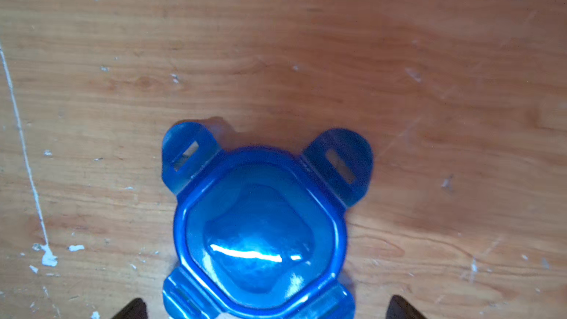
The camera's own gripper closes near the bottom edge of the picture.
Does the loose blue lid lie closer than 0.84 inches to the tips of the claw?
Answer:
Nope.
